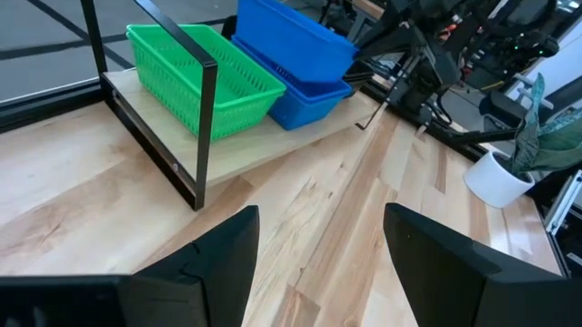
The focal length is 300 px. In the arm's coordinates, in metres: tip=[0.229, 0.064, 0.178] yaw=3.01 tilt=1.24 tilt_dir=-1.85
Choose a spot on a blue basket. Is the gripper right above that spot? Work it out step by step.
Blue basket: pixel (314, 53)
Where the gripper would land: below the image
Gap right in the image ≈ 0.031 m
Gap up in the image ≈ 0.294 m
Image right, in the arm's axes = (cos(yaw), sin(yaw)) = (cos(3.01), sin(3.01)) = (-0.991, 0.131)
Image up, in the arm's axes = (-sin(yaw), cos(yaw)) = (-0.131, -0.991)
Move = gap right × image right + gap up × image up = 0.031 × (-0.991, 0.131) + 0.294 × (-0.131, -0.991) = (-0.069, -0.287) m
New position = tip + move = (0.229, 0.064) + (-0.069, -0.287) = (0.160, -0.223) m
Length of the move = √((-0.069)² + (-0.287)²) = 0.295 m
Lined up (within 0.02 m)? 0.295 ≥ 0.02, so no
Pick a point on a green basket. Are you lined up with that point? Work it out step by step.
Green basket: pixel (166, 83)
Where the gripper would land: below the image
Gap right in the image ≈ -0.113 m
Gap up in the image ≈ 0.222 m
Image right, in the arm's axes = (cos(yaw), sin(yaw)) = (cos(3.01), sin(3.01)) = (-0.991, 0.131)
Image up, in the arm's axes = (-sin(yaw), cos(yaw)) = (-0.131, -0.991)
Move = gap right × image right + gap up × image up = -0.113 × (-0.991, 0.131) + 0.222 × (-0.131, -0.991) = (0.083, -0.235) m
New position = tip + move = (0.229, 0.064) + (0.083, -0.235) = (0.312, -0.171) m
Length of the move = √(0.083² + (-0.235)²) = 0.249 m
Lined up (within 0.02 m)? 0.249 ≥ 0.02, so no
